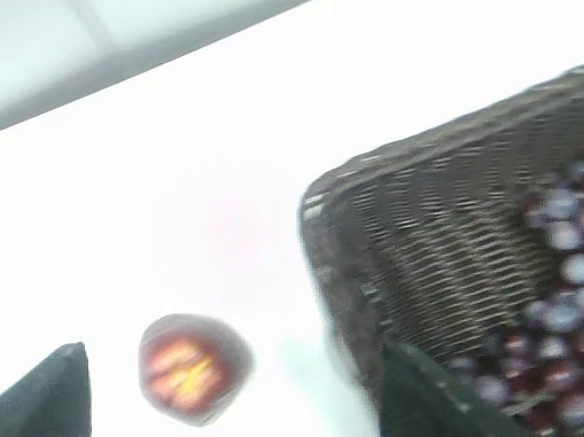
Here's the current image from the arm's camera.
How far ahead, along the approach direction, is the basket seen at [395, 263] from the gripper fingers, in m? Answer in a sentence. The basket seen at [395, 263] lies ahead of the gripper tips, along the gripper axis, by 0.225 meters.
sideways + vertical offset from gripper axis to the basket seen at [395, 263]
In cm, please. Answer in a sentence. To line the gripper up with the basket seen at [395, 263] in its own frame, it should move 10.5 centimeters right and 7.3 centimeters down.
